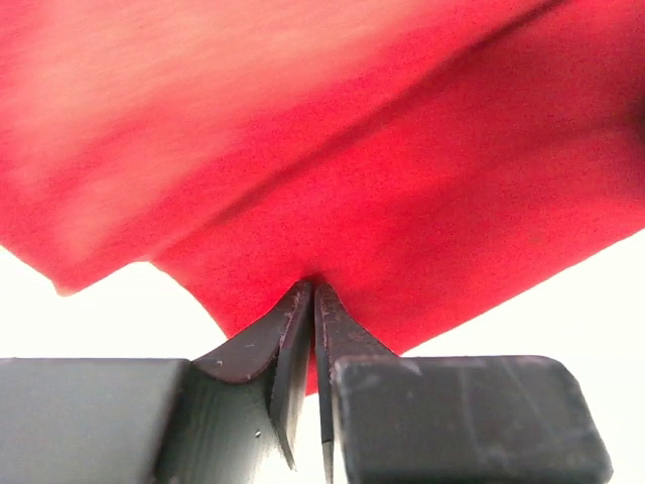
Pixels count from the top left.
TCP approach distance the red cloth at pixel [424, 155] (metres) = 0.018
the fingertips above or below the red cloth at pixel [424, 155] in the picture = below
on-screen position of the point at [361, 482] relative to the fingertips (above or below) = below
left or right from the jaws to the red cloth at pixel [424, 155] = right
